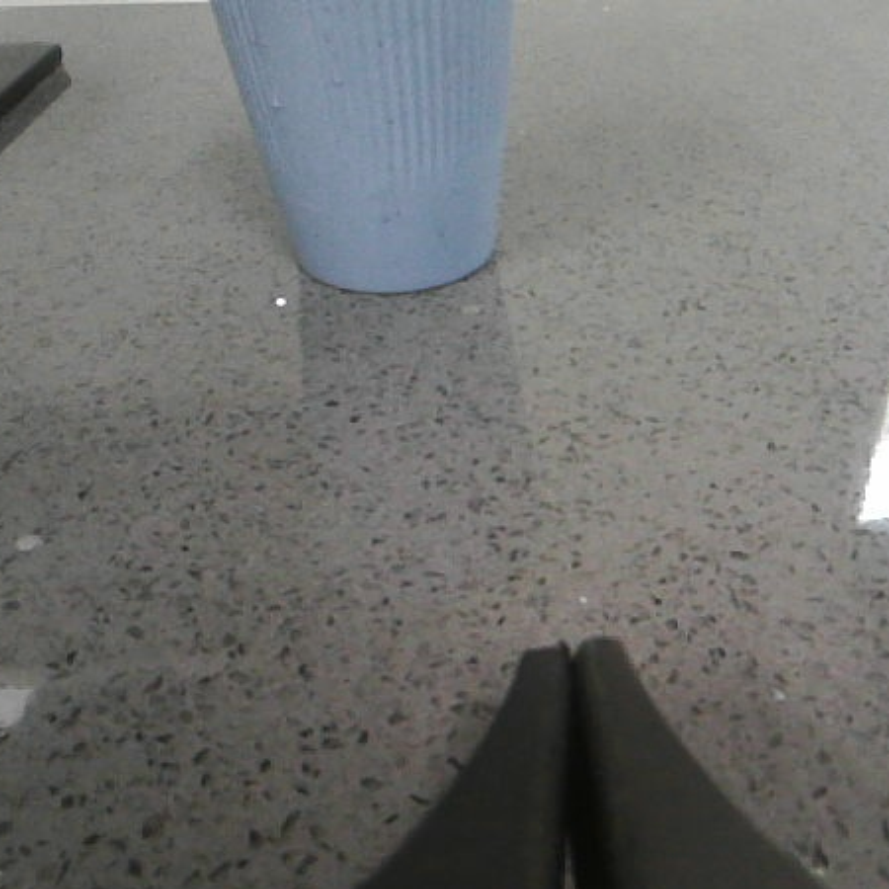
[INFO] finger alignment to the pale blue ribbed cup (centimetres; positive means right and up): -4.8, 6.2
[INFO] forward distance from the fingertips along the tool axis to the pale blue ribbed cup (centimetres): 14.3
